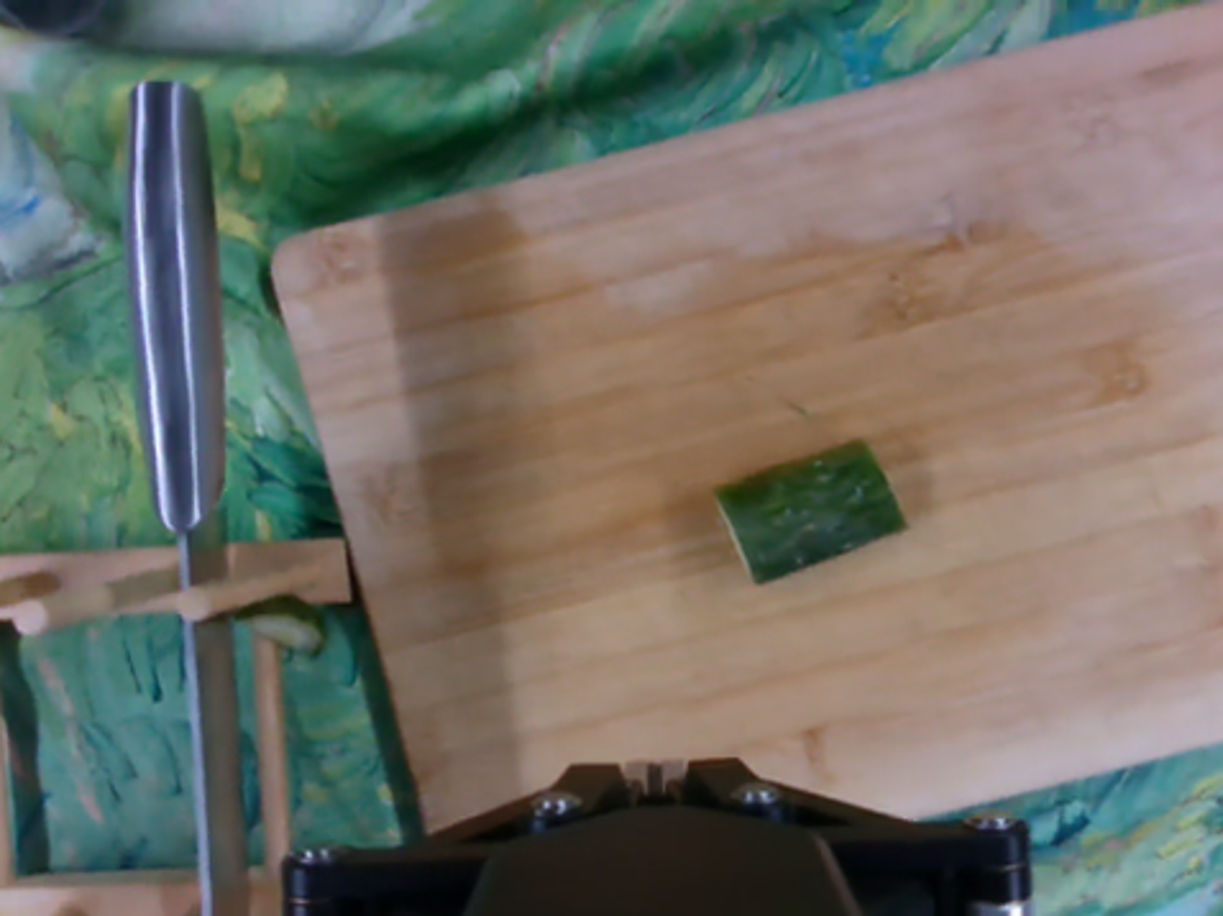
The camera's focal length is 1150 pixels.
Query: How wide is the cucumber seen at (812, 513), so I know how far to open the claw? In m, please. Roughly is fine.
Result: 0.03 meters
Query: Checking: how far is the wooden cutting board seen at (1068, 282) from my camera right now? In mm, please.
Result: 376 millimeters
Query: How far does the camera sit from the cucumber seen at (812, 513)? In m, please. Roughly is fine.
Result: 0.36 meters
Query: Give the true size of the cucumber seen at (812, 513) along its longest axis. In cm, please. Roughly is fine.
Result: 5 centimeters
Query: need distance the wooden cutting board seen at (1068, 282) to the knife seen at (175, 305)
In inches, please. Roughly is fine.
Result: 11 inches
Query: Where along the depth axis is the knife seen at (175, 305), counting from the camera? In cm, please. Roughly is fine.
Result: 30 centimeters
